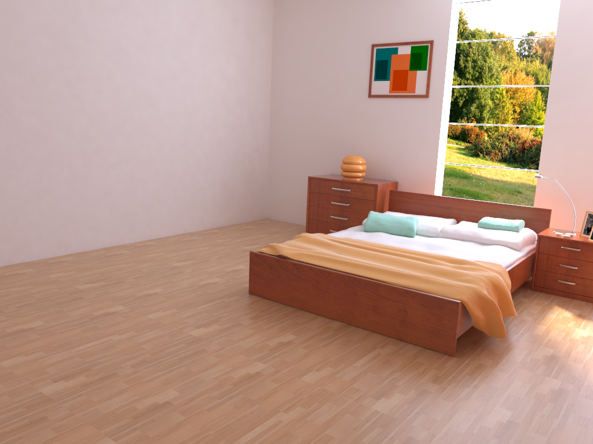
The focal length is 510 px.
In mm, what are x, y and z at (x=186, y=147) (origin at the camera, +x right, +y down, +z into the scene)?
(-1089, -744, 5098)

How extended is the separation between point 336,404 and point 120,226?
3.13 metres

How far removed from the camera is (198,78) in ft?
16.7

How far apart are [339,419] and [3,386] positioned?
1.42 metres

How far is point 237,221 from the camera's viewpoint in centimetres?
584

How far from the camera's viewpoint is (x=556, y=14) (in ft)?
19.5

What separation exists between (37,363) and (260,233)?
317cm

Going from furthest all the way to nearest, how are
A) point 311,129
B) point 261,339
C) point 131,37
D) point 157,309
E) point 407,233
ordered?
point 311,129 → point 131,37 → point 407,233 → point 157,309 → point 261,339

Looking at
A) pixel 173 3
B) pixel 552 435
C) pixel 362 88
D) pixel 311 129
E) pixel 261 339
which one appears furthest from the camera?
pixel 311 129

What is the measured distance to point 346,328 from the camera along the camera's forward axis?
2.95 m

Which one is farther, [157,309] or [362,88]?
[362,88]

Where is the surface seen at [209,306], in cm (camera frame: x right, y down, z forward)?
(-54, 53, 320)

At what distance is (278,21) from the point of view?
5.78 metres

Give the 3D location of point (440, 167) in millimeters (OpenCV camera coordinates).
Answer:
(1392, -527, 4949)

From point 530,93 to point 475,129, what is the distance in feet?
2.45

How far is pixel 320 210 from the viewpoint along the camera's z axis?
525 centimetres

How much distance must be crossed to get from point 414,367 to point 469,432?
0.54 metres

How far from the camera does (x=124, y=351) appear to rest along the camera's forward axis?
2.54 meters

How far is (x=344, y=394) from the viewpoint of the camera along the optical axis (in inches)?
87.5

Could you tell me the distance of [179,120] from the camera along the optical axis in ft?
16.3

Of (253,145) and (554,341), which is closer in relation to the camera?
(554,341)

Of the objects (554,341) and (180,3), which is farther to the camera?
(180,3)

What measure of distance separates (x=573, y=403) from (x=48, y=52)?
4074 mm
